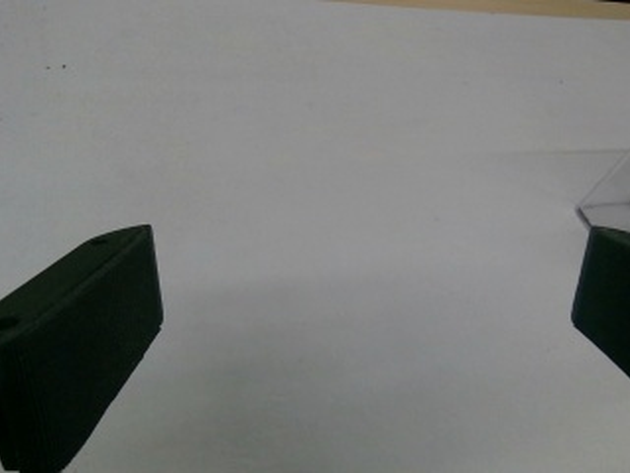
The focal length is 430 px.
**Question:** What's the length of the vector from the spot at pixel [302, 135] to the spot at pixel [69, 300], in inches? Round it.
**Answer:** 8

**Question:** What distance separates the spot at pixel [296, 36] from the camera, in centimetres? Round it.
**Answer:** 31

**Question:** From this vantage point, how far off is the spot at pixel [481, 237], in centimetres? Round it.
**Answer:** 22

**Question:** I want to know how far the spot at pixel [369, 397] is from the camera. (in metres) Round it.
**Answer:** 0.16

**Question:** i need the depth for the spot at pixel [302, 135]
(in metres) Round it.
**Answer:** 0.24

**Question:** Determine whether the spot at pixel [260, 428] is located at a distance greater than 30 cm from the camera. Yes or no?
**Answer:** no

